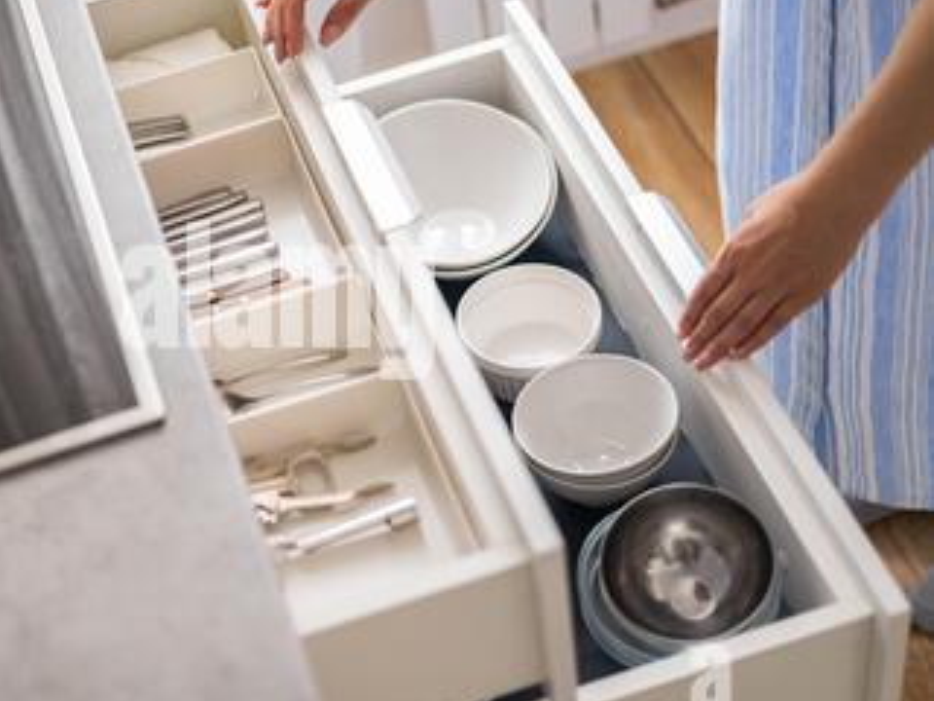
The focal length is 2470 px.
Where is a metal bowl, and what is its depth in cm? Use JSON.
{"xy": [687, 565], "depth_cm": 225.3}
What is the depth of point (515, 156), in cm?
262.4
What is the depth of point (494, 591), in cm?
193.8
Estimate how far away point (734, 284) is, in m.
2.185
